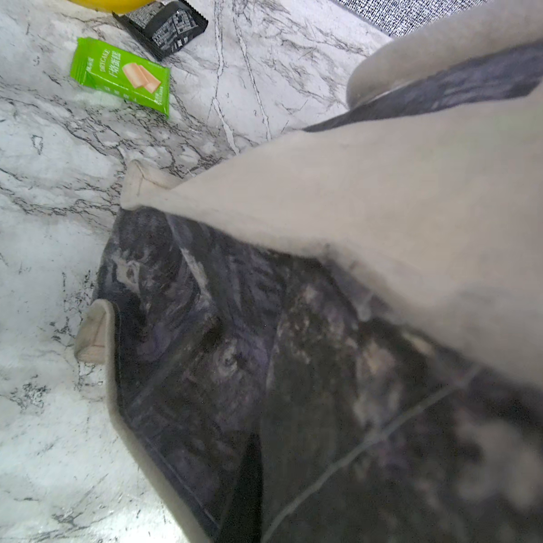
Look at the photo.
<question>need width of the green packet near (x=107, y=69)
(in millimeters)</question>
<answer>42 mm</answer>
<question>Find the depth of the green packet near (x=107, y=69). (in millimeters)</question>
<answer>264 mm</answer>
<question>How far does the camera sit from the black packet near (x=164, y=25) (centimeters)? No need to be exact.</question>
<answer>29 cm</answer>
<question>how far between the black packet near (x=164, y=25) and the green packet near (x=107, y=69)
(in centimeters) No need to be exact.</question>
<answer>8 cm</answer>
